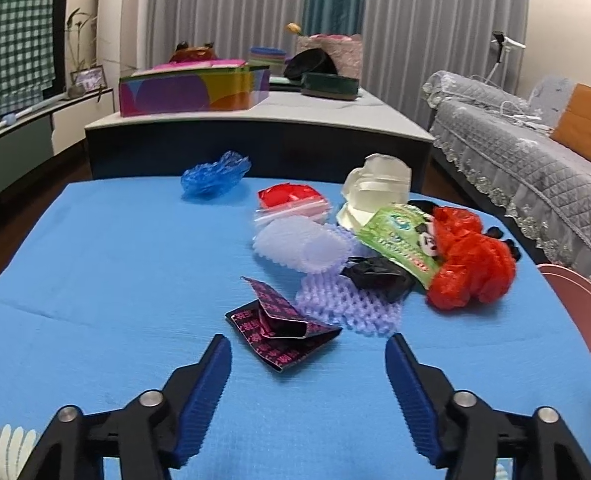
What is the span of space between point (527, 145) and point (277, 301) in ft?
3.306

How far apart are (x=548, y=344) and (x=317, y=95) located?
66.6 centimetres

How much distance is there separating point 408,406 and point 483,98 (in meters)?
1.955

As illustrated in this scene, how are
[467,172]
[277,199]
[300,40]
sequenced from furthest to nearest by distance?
[467,172] → [300,40] → [277,199]

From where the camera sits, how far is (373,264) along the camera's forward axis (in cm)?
24.8

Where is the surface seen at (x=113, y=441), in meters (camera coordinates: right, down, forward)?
(-0.049, 0.051, 0.057)

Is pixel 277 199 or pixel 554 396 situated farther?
pixel 277 199

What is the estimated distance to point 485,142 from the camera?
3.355 ft

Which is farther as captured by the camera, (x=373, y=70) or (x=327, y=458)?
(x=373, y=70)

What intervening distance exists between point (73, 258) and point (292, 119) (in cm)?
34.0

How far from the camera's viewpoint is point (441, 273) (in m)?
0.253

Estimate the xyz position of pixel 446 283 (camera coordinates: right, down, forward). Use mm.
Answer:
(134, 37, 246)

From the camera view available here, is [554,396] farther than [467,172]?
No

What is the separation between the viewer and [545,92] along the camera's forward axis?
1.258 meters

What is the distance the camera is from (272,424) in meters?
0.164

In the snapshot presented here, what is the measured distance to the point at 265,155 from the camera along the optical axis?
0.442m

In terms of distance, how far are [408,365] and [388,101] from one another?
2.316 m

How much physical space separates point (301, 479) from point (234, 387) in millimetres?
77

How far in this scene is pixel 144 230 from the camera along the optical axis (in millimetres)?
335

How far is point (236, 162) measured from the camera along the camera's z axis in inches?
15.88

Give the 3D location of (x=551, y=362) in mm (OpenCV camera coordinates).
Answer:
(243, 112, 196)

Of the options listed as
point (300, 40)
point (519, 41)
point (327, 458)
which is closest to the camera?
point (327, 458)

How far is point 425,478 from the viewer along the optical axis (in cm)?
13.0
